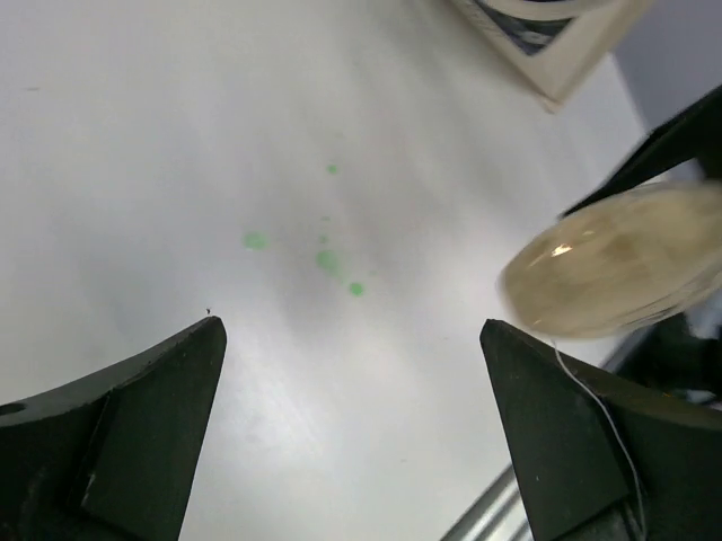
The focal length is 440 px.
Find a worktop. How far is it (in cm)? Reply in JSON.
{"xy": [170, 135], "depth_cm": 30.7}
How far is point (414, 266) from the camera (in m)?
0.40
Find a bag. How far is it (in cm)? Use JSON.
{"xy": [542, 34], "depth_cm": 42.7}
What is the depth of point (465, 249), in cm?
42.9
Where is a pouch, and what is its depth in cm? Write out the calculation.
Pixel: (615, 272)
Edge pixels: (597, 202), (644, 325)
Apparent size = sqrt((644 - 597)**2 + (325 - 202)**2) = 132 px
Real size ~ 5.2 cm
Distance = focal length * real size / apparent size = 440 * 5.2 / 132 = 17.3 cm
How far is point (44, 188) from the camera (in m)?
0.27
